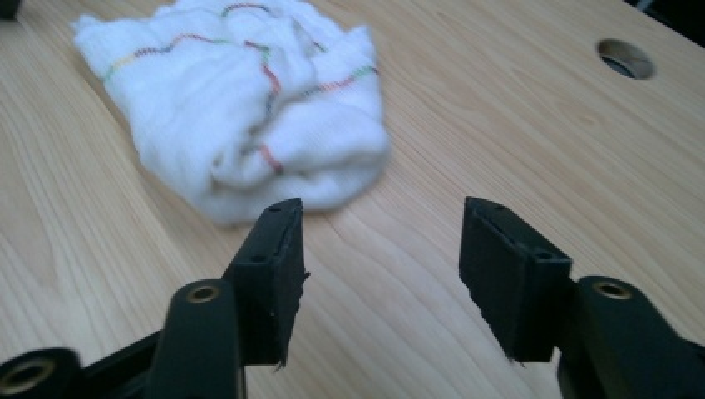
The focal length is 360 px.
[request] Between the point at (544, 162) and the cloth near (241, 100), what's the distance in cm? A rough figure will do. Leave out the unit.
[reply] 18
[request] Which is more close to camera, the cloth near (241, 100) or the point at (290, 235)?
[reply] point at (290, 235)
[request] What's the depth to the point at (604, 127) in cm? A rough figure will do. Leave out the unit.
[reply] 25
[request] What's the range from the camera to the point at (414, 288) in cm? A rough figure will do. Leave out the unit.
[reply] 17
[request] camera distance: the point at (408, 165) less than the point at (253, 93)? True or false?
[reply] False
